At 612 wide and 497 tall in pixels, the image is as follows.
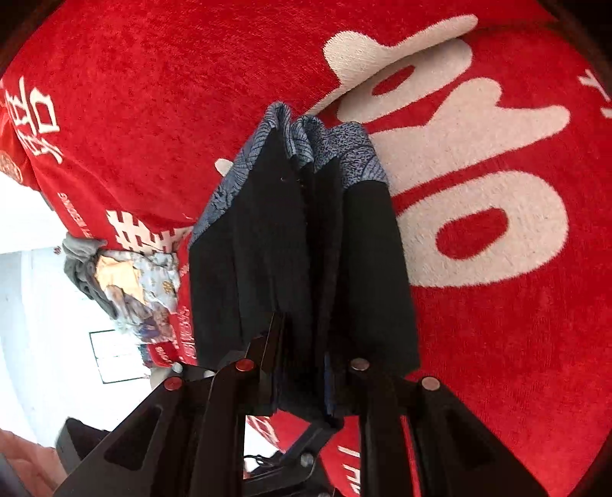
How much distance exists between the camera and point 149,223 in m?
0.519

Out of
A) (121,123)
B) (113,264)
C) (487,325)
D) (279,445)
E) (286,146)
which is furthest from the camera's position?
(113,264)

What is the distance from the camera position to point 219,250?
0.202 meters

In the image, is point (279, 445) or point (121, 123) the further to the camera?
point (279, 445)

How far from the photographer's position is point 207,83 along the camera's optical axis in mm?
157

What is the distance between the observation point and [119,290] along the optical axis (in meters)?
0.790

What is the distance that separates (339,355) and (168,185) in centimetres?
37.2

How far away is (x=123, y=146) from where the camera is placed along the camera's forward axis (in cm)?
22.9

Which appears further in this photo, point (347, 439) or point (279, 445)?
point (279, 445)

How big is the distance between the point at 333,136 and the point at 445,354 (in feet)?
0.532

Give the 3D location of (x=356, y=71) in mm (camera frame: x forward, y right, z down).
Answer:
(131, 43, -143)

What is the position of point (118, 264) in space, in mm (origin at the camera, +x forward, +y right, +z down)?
(764, -756, 18)

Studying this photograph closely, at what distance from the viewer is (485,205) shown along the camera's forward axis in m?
0.104

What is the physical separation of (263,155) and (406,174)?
0.103 meters

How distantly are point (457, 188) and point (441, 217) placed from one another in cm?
2.2

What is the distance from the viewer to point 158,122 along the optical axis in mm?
200

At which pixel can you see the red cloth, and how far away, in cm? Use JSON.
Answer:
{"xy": [497, 306], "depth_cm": 9.6}

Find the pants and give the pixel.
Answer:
(298, 244)

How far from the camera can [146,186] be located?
326 millimetres
